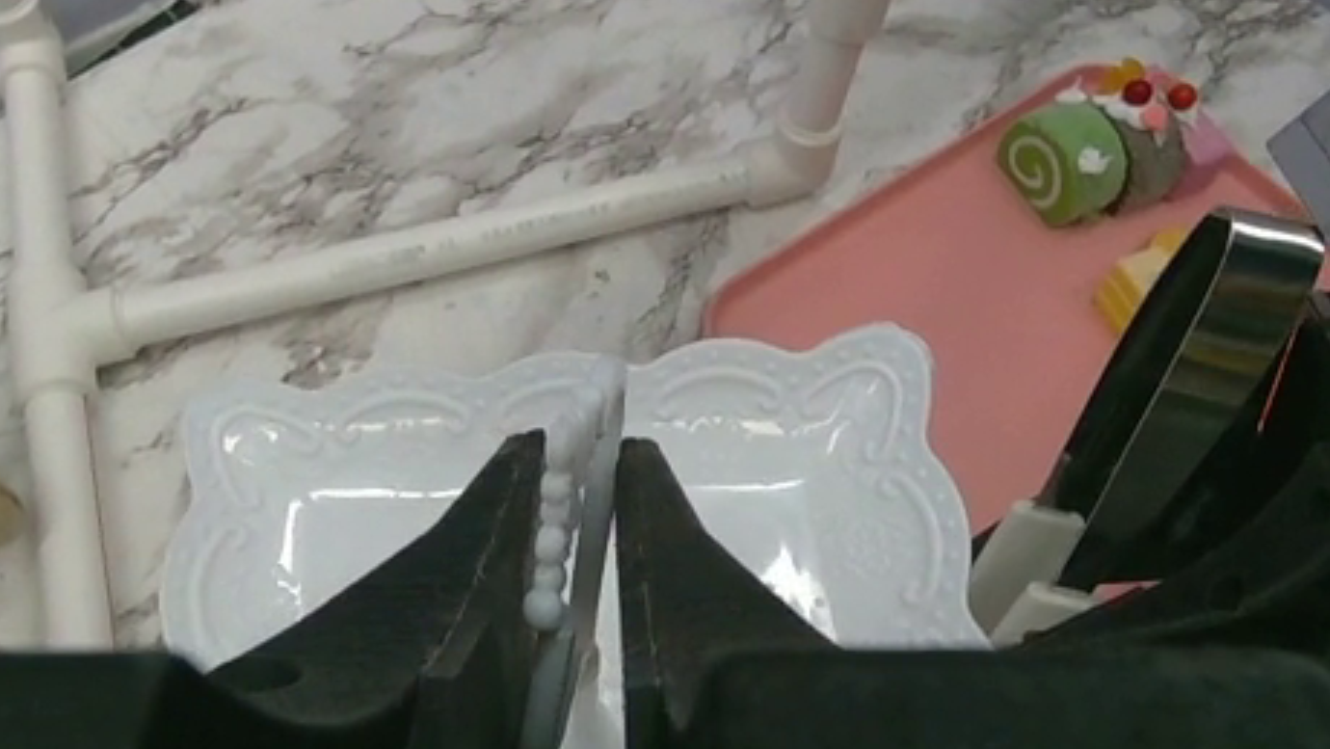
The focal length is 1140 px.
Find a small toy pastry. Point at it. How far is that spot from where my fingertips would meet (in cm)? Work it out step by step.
Where the fingertips would meet: pixel (582, 461), depth: about 14.9 cm
Small toy pastry: pixel (1065, 157), depth: about 54.8 cm
Forward = object depth - fingertip depth = 54.8 - 14.9 = 39.9 cm
Right of the fingertips: about 21.6 cm
Down from the fingertips: about -9.6 cm
Total distance = sqrt(forward^2 + right^2 + down^2) = sqrt(39.9^2 + 21.6^2 + (-9.6)^2) = 46.4 cm
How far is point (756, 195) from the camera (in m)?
0.57
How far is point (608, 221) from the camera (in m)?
0.55
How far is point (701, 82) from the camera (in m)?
0.63
